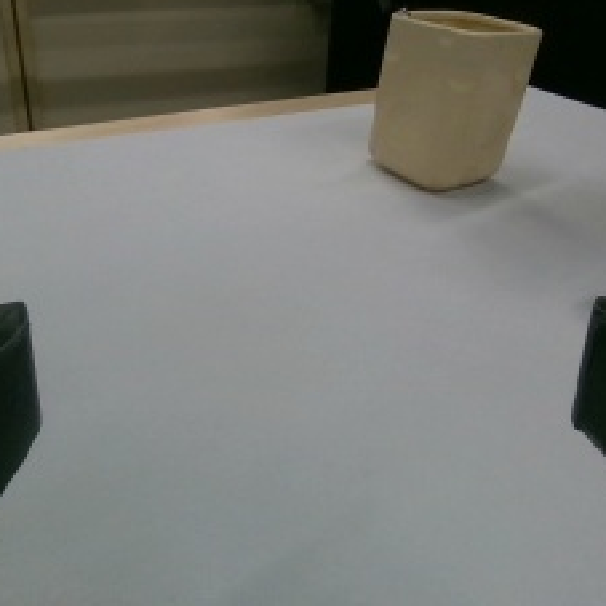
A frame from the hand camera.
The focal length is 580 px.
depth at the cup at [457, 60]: 36.3 cm.
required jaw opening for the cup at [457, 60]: 9.5 cm.
